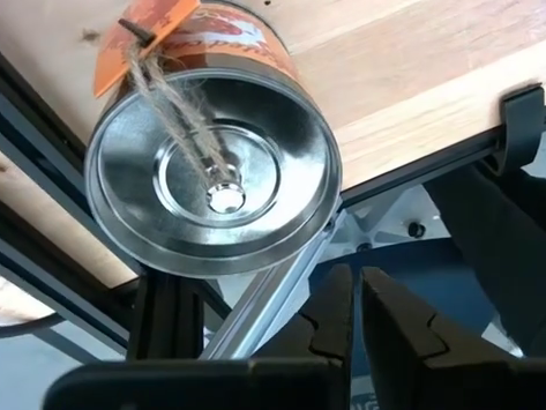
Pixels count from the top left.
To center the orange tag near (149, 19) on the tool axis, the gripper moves 5.5 cm to the left and 7.0 cm up.
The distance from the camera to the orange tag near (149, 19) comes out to 9.9 cm.
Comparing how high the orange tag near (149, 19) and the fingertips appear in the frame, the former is higher.
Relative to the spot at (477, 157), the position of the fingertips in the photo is lower.
